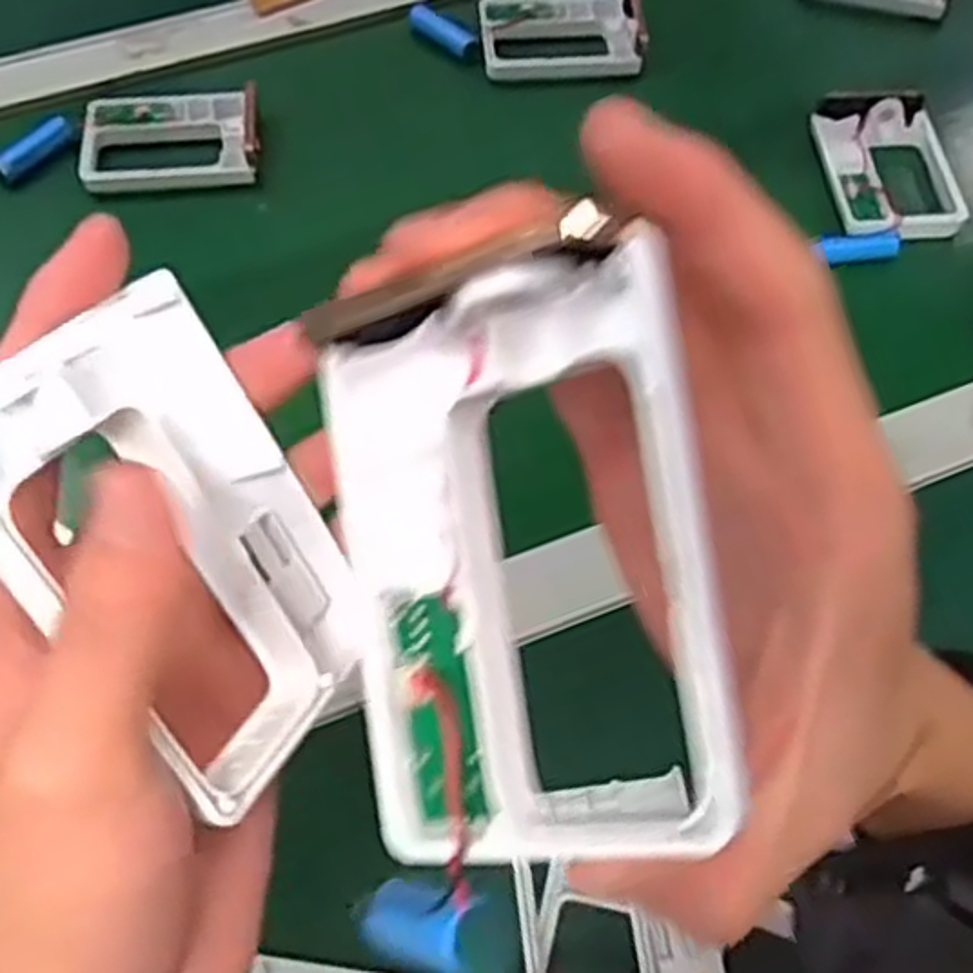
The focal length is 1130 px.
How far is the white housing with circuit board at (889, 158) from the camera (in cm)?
63.3
